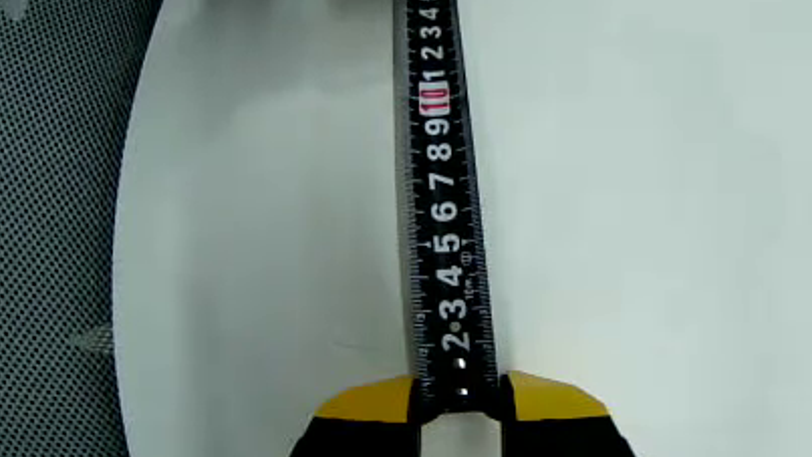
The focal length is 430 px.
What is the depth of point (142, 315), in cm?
13.7
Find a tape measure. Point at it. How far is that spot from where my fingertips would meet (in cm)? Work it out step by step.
Where the fingertips would meet: pixel (478, 370), depth ≈ 12.5 cm
Tape measure: pixel (448, 296), depth ≈ 12.2 cm
Ahead = object depth − fingertip depth = 12.2 − 12.5 = -0.3 cm
Right of the fingertips ≈ -0.9 cm
Down from the fingertips ≈ -2.6 cm
Total distance = √(ahead² + right² + down²) = √((-0.3)² + (-0.9)² + (-2.6)²) = 2.8 cm
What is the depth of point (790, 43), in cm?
16.6
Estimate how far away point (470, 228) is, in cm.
13.0
